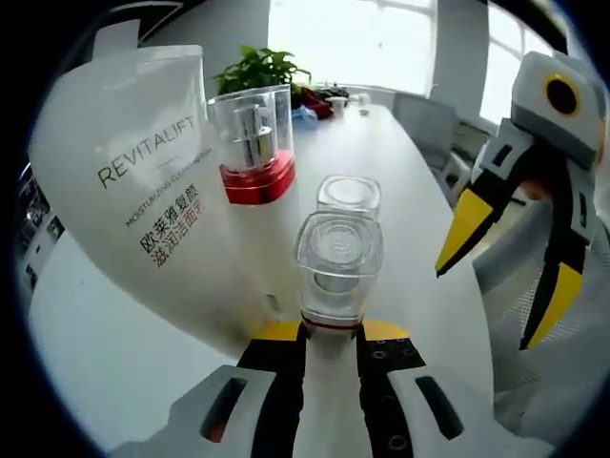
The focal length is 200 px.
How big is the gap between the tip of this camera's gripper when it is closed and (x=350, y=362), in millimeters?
56

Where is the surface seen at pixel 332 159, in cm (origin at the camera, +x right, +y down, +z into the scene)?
(1.4, -16.2, 41.3)

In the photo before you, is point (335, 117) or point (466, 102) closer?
point (335, 117)

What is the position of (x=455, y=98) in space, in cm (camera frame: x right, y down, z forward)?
(134.8, -141.9, 140.9)

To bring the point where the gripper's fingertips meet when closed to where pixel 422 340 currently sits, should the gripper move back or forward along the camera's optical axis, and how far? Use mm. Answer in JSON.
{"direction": "forward", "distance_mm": 23}

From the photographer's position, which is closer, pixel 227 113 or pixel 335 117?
pixel 227 113

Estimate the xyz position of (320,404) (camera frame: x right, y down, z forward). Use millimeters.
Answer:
(-4, 124, 110)

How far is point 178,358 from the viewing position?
0.392 feet

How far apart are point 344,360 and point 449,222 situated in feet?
0.81

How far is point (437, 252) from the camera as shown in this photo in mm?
224

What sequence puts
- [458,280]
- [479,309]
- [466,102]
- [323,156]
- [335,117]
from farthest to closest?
[466,102] > [335,117] > [323,156] > [458,280] > [479,309]

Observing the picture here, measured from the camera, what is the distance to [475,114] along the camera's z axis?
143.7 cm

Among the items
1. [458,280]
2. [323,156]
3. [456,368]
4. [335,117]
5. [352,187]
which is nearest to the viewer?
[352,187]

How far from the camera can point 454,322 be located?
0.513 feet

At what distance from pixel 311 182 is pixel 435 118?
4.310 ft

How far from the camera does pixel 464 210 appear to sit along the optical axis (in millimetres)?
93

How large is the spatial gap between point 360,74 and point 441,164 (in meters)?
1.24

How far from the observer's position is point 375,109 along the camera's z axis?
1.13 m

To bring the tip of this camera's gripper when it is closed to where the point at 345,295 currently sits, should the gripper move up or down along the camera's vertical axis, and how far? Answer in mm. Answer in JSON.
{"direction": "up", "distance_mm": 30}

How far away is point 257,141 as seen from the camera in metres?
0.07

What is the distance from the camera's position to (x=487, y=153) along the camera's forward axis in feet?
0.30

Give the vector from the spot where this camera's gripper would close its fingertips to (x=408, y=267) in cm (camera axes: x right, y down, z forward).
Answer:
(9.4, -1.5, 8.3)

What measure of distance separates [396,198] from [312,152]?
0.794 feet

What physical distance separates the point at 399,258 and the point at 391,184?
0.566 feet

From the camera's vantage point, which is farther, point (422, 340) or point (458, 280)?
point (458, 280)

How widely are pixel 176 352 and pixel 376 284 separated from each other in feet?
0.68

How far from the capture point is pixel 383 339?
82mm
